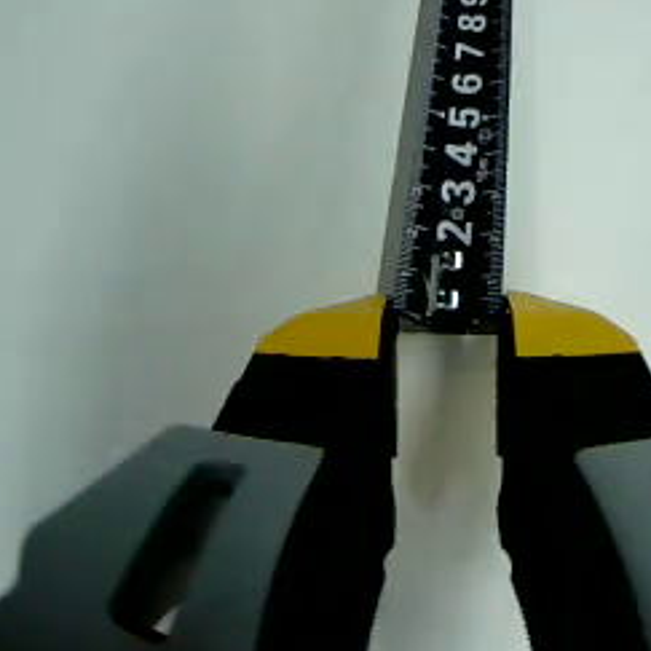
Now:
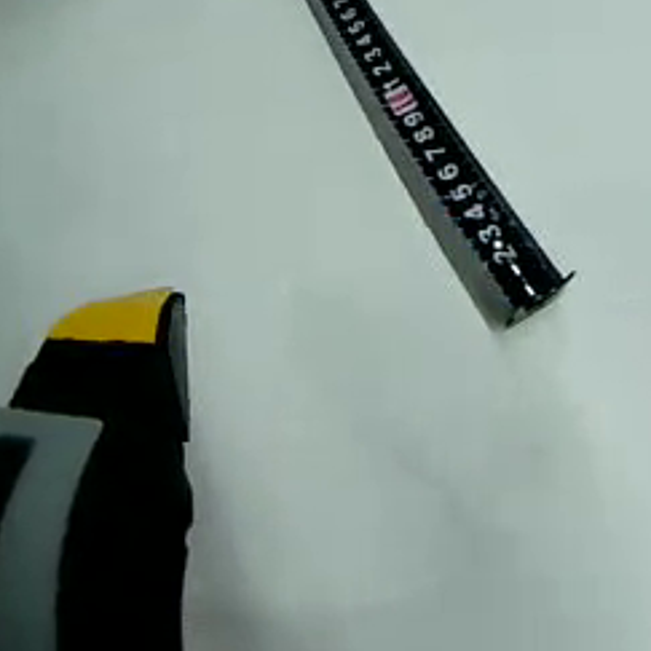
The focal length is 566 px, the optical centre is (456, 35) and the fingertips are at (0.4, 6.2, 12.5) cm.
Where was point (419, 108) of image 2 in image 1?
out of view
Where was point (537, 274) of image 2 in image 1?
[474, 285]
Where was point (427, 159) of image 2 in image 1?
[452, 54]
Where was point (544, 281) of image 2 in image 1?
[474, 301]
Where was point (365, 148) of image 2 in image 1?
[402, 8]
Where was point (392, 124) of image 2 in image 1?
out of view
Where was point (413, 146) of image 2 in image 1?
[448, 28]
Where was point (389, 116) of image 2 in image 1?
out of view
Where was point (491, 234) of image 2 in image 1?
[460, 194]
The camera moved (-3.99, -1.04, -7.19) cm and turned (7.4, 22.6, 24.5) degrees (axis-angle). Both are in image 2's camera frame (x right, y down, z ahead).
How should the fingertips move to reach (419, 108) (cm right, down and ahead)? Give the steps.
Match in image 1: out of view, so can't triangulate
Depth ≈ 23.6 cm
Right of the camera = (x − centre x) × depth ÷ focal length = (419 − 456) × 23.6 ÷ 566 = -1.5 cm
Down from the camera = (y − centre y) × depth ÷ focal length = (108 − 35) × 23.6 ÷ 566 = 3.0 cm
From the fingertips = (right, down, depth) − fingertips = (-1.5, 3.0, 23.6) − (0.4, 6.2, 12.5) = (-1.9, -3.2, 11.1) cm
Between the fingers? no
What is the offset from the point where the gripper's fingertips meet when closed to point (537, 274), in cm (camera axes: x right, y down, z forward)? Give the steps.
Match in image 1: (474, 285)
Lens distortion: large, but it mostly cancels out here
With the camera's turn undone = (474, 285) rotated by (-7.4, -22.6, -24.5) degrees = (376, 402)
Parallax in x = 376 − 537 = -161 px
Pixels from centre = 376 − 456 = -80 px
Depth = (focal length × move right − pixels from centre × move ahead) ÷ parallax = (566 × (-3.99) − (-80) × (-7.19)) ÷ (-161) = (-2258.34 − 575.2) ÷ (-161) = -2833.54 ÷ (-161) = 17.6 cm
Right of the camera ≈ 2.7 cm
Down from the camera ≈ 8.0 cm
From the fingertips = (right, down, depth) − fingertips = (2.7, 8.0, 17.6) − (0.4, 6.2, 12.5) = (2.3, 1.8, 5.1) cm
Between the fingers? no
